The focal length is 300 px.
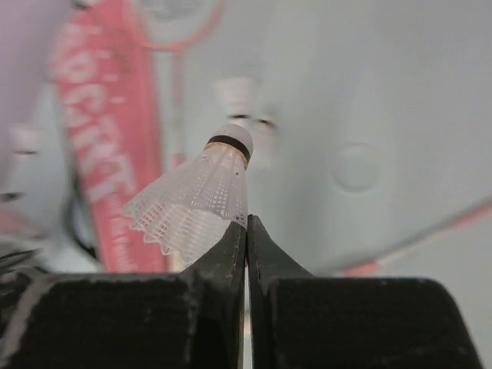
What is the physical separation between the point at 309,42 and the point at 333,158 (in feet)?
0.66

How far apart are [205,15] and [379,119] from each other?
38.3 cm

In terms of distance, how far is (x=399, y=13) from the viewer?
17.20 inches

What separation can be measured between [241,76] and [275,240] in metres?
0.28

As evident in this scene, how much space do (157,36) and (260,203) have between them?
39.9 cm

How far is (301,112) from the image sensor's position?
0.46 m

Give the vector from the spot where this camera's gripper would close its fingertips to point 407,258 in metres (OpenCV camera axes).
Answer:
(0.197, 0.072, 0.219)

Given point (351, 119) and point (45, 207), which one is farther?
point (45, 207)

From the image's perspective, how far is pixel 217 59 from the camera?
1.771 ft

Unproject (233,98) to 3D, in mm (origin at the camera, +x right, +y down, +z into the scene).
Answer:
(-27, -148, 509)

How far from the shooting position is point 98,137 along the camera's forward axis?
0.58 m

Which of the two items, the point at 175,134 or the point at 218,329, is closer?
the point at 218,329

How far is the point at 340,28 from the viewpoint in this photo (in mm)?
466

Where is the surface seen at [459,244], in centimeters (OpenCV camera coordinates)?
(24.9, 6.9, 35.3)

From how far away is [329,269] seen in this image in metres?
0.40

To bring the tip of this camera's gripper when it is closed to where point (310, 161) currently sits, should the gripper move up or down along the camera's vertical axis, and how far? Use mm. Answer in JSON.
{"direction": "up", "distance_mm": 53}

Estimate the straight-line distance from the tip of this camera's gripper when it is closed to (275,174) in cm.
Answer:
31.1

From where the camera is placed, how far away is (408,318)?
0.03 meters

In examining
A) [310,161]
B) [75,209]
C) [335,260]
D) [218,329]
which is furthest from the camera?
[75,209]

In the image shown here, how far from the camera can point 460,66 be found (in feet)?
1.29

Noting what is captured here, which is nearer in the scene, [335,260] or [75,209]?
[335,260]

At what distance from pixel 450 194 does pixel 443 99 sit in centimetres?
12.7

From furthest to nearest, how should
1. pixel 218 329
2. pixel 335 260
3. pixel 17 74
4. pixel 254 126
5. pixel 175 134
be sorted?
pixel 17 74, pixel 175 134, pixel 254 126, pixel 335 260, pixel 218 329

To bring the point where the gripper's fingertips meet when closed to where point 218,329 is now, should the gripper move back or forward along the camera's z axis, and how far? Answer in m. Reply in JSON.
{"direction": "back", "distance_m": 0.106}

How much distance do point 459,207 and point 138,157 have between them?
0.49 m

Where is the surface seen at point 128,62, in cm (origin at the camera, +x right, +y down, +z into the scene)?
(-24.1, -24.7, 59.5)

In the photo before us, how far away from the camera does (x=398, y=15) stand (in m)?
0.44
